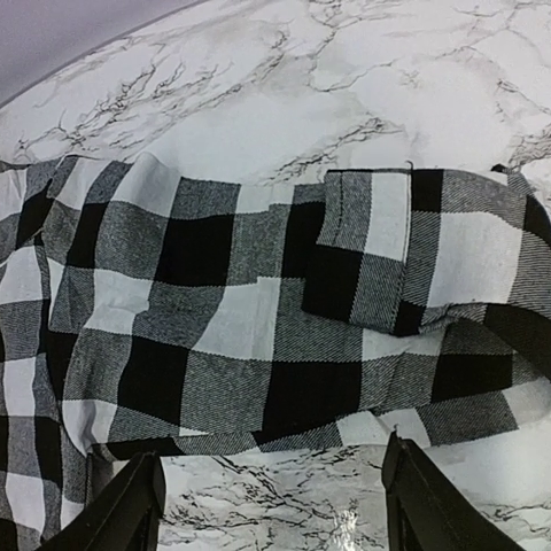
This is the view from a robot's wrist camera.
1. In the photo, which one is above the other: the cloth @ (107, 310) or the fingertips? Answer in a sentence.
The cloth @ (107, 310) appears above the fingertips in the photo.
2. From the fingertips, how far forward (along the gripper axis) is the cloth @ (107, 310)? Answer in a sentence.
The forward offset of the cloth @ (107, 310) from the gripper's fingertips along the gripper's pointing direction is 112mm.
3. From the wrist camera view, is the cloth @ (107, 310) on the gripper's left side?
yes
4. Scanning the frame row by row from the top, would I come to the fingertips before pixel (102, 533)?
Yes.
